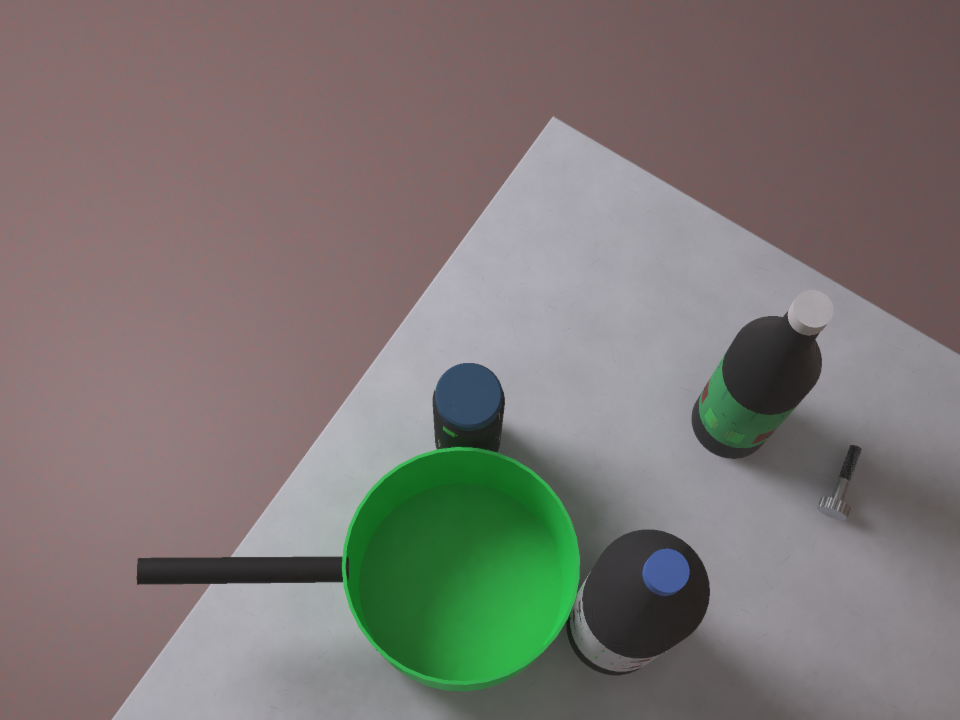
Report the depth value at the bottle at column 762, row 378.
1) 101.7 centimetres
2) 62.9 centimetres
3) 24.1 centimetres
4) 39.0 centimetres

1) 101.7 centimetres

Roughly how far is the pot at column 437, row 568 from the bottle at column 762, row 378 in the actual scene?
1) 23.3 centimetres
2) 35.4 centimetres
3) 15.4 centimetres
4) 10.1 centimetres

2) 35.4 centimetres

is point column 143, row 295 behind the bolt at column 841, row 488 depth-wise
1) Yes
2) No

1) Yes

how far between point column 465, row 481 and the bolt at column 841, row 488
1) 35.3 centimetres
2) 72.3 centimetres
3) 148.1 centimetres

1) 35.3 centimetres

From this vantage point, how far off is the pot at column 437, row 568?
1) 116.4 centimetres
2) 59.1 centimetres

1) 116.4 centimetres

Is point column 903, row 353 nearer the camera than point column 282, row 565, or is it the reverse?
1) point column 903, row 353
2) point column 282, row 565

2) point column 282, row 565

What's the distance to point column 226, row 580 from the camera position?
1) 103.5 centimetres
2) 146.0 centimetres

1) 103.5 centimetres

